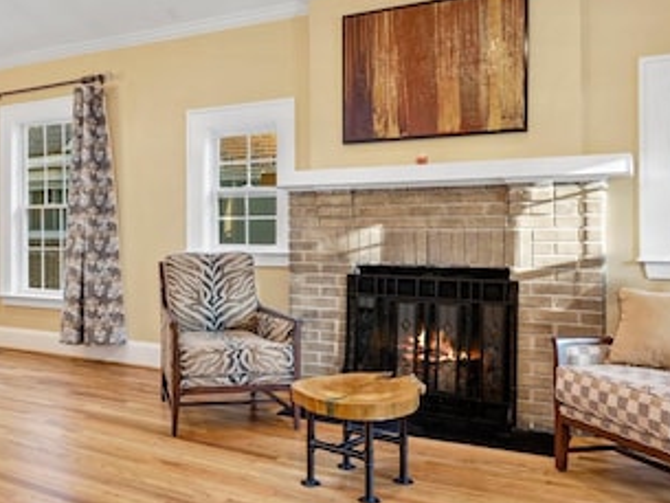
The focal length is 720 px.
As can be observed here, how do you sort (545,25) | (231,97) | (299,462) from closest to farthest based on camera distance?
(299,462) < (545,25) < (231,97)

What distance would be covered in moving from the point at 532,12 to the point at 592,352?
1987 mm

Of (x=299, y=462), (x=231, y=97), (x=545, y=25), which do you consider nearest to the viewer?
(x=299, y=462)

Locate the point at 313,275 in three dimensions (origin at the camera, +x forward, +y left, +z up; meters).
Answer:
(5.00, 0.17, -0.16)

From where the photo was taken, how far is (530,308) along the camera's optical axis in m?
4.48

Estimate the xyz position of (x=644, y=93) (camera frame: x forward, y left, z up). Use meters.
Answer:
(4.47, -1.69, 0.90)

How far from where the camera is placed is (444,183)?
459 cm

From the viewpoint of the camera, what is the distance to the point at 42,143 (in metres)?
6.37

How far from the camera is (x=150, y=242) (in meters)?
5.83

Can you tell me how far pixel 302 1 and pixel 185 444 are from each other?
3161 millimetres

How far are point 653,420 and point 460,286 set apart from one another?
154 centimetres

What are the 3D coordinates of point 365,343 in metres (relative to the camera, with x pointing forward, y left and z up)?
(4.88, -0.17, -0.60)

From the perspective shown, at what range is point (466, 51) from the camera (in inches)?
181

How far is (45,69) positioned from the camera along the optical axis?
6189mm

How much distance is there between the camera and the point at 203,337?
14.2ft

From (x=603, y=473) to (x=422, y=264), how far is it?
1.51 metres

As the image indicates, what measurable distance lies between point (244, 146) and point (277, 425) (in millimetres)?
2259

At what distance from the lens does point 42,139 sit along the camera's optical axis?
20.9ft

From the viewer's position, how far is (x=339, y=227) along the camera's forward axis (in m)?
4.93

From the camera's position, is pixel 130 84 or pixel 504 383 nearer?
pixel 504 383

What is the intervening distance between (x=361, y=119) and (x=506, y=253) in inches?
48.8

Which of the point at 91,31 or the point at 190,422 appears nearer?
the point at 190,422
